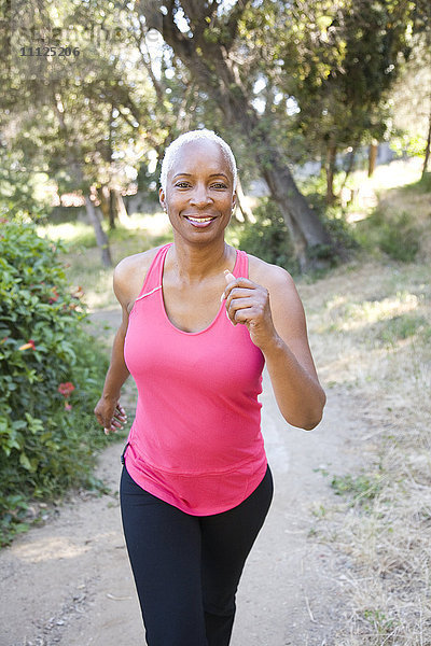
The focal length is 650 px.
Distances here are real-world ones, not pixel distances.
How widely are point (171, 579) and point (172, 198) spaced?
1.13 m

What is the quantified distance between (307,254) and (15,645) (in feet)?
36.9

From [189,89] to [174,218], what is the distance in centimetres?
1150

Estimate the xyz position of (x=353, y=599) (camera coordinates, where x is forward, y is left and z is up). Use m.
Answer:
(3.13, -0.66, -1.32)

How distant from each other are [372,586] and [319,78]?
10.3 metres

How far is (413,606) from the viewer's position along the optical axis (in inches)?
117

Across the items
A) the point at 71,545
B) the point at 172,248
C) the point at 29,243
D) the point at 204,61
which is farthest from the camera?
the point at 204,61

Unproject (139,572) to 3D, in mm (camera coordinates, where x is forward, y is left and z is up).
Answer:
(1902, 221, -726)

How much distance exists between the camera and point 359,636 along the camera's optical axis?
2.86 m

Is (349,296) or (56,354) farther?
(349,296)

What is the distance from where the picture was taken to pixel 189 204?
2.01m

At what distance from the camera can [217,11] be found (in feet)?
35.2

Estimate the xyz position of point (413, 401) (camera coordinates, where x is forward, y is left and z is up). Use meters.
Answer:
(5.42, -1.64, -0.65)

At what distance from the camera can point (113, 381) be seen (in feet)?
8.49

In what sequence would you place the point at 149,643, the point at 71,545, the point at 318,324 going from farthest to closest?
the point at 318,324 → the point at 71,545 → the point at 149,643

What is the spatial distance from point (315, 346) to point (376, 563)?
450 centimetres

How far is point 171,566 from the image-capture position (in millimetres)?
1870

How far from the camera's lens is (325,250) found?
1325 centimetres

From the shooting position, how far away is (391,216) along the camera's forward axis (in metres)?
15.0

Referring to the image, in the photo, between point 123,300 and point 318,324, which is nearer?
point 123,300

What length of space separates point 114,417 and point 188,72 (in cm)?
1146

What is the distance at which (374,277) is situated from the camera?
11.6m

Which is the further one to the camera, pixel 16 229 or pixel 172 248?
pixel 16 229
